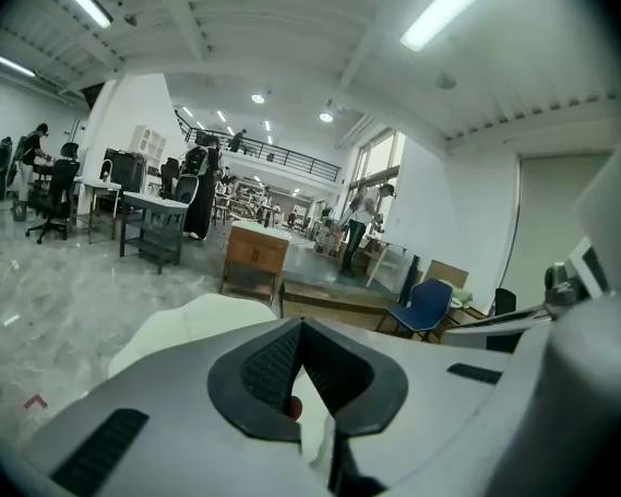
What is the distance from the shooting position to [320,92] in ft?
4.990

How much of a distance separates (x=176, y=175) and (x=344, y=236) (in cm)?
351.0

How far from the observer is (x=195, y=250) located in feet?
5.615

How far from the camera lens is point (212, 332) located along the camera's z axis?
607 mm

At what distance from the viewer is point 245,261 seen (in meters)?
1.501

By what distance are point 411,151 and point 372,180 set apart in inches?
68.70

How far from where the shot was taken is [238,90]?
10.331ft

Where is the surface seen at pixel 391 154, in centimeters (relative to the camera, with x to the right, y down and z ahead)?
(224.8, -252.3, 390.2)

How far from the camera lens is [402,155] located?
3155 mm

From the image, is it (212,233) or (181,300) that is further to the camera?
(212,233)

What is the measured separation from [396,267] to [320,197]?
12.318ft

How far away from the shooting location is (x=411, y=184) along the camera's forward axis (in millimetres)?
2783

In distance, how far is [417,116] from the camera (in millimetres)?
1677

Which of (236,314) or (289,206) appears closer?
(236,314)

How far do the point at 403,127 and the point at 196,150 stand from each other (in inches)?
105.77

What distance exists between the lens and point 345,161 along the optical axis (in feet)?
16.746

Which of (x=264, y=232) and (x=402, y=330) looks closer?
(x=264, y=232)

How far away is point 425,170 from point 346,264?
2.202 m

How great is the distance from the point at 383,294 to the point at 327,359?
2.555 meters

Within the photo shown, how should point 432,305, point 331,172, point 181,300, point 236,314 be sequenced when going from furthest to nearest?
point 331,172
point 432,305
point 181,300
point 236,314

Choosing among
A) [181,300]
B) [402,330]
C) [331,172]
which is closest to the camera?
[181,300]

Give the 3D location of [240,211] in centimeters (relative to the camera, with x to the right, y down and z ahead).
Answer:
(-182.8, -97.0, 401.8)

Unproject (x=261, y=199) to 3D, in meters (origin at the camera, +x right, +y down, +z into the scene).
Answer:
(-1.421, -1.431, 4.523)
